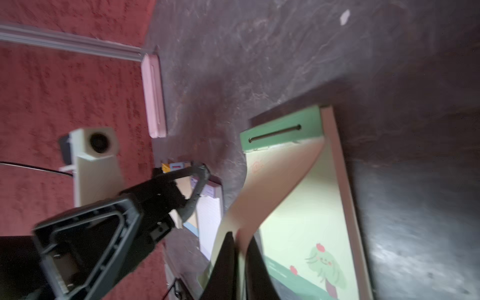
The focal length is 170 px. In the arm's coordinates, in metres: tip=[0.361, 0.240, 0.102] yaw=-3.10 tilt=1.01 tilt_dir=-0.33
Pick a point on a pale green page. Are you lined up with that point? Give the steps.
Pale green page: pixel (304, 234)
Going straight down, the gripper lands at: (310, 208)
Gap right in the picture ≈ -0.004 m
Gap up in the picture ≈ -0.025 m
Picture right, in the arm's axes = (cos(yaw), sin(yaw)) = (cos(-3.10), sin(-3.10)) = (-0.999, -0.042)
Picture up, in the arm's axes = (-sin(yaw), cos(yaw)) = (0.042, -0.999)
Move = gap right × picture right + gap up × picture up = -0.004 × (-0.999, -0.042) + (-0.025) × (0.042, -0.999) = (0.003, 0.025) m
Target = tip + move = (0.361, 0.240) + (0.003, 0.025) = (0.364, 0.265) m
Length of the move = √(0.003² + 0.025²) = 0.025 m
Lined up (within 0.02 m)? 0.025 ≥ 0.02, so no
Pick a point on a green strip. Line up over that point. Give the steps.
Green strip: pixel (305, 118)
Going straight down, the gripper lands at: (310, 208)
Gap right in the picture ≈ 0.000 m
Gap up in the picture ≈ 0.065 m
Picture right, in the arm's axes = (cos(yaw), sin(yaw)) = (cos(-3.10), sin(-3.10)) = (-0.999, -0.042)
Picture up, in the arm's axes = (-sin(yaw), cos(yaw)) = (0.042, -0.999)
Move = gap right × picture right + gap up × picture up = 0.000 × (-0.999, -0.042) + 0.065 × (0.042, -0.999) = (0.003, -0.065) m
Target = tip + move = (0.361, 0.240) + (0.003, -0.065) = (0.364, 0.175) m
Length of the move = √(0.003² + (-0.065)²) = 0.065 m
Lined up already (within 0.02 m)? 0.065 ≥ 0.02, so no
